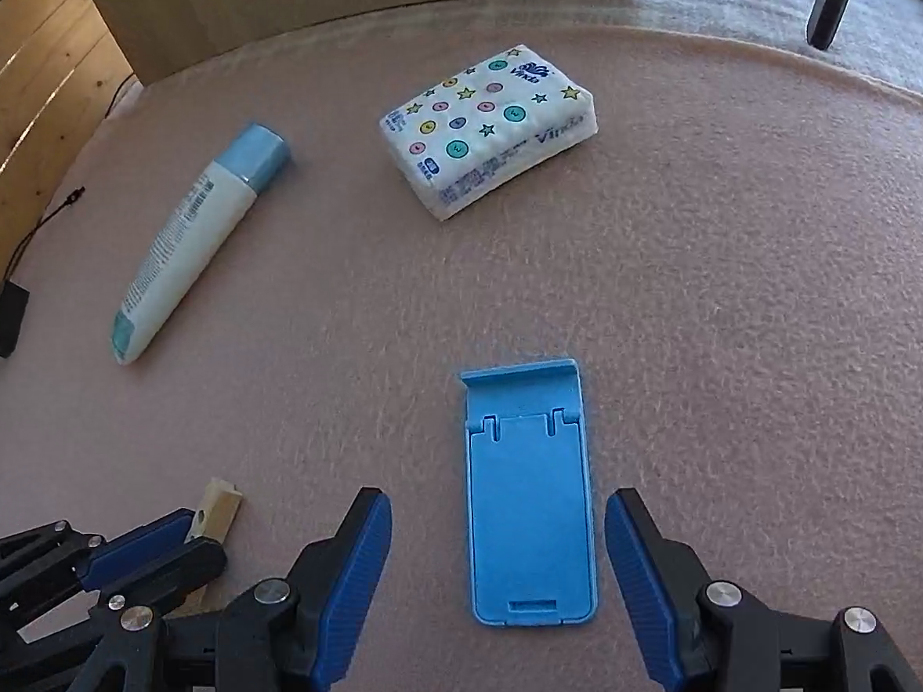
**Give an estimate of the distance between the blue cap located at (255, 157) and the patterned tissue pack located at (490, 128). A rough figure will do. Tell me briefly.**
Estimated: 5 in.

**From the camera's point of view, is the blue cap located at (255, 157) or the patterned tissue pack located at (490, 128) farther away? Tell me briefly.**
I think the blue cap.

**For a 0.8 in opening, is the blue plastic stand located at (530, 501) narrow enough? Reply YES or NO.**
NO

